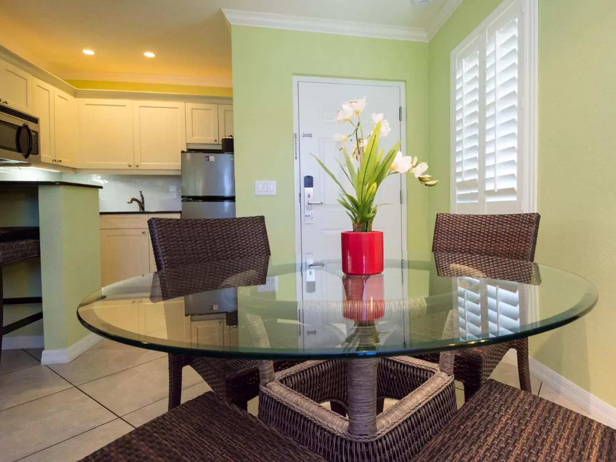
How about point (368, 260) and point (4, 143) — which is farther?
point (4, 143)

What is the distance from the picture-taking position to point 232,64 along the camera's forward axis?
9.07ft

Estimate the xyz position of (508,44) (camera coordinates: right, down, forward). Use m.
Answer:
(1.12, -1.04, 1.97)

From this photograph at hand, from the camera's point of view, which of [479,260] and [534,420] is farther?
[479,260]

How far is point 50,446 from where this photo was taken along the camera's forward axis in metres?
1.45

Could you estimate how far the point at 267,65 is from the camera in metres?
2.81

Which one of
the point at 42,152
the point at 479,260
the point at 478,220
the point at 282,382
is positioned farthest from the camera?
the point at 42,152

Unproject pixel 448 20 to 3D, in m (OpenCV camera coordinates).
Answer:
(1.06, -1.57, 2.65)

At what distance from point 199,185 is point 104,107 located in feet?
5.64

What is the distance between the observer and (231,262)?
1431mm

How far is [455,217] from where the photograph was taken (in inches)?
65.2

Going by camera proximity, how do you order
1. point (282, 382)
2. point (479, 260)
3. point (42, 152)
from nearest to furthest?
point (282, 382) → point (479, 260) → point (42, 152)

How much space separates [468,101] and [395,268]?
1718 mm

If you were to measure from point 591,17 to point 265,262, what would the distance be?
1.71 meters

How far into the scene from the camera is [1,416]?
5.53 ft

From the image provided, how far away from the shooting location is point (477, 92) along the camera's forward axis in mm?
2297

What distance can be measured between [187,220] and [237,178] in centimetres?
133

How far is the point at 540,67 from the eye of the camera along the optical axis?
1.77m

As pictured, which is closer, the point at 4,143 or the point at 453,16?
the point at 453,16

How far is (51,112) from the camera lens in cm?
384

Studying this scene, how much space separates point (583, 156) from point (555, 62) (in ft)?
1.64

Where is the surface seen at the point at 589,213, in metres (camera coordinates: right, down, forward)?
(1.22, -0.08, 1.51)

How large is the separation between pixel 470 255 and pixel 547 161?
0.76 metres
